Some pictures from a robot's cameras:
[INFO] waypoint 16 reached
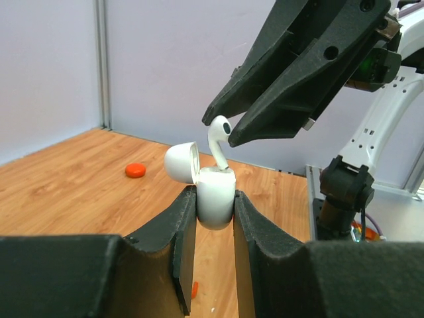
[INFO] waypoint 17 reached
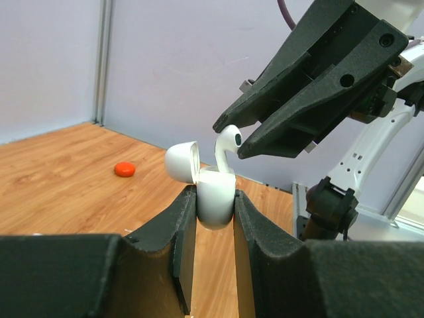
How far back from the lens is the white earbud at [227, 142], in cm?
14.1 centimeters
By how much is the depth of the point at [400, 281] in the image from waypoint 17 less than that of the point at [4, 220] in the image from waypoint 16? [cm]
41.3 centimeters
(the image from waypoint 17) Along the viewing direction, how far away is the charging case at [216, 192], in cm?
12.5 centimeters
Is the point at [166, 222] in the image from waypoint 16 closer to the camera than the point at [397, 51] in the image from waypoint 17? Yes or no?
yes
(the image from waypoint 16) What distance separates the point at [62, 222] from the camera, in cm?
46.0 centimeters
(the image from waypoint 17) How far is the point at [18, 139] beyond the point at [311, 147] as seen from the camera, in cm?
46.1 centimeters
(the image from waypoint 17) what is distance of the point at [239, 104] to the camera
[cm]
14.5 centimeters
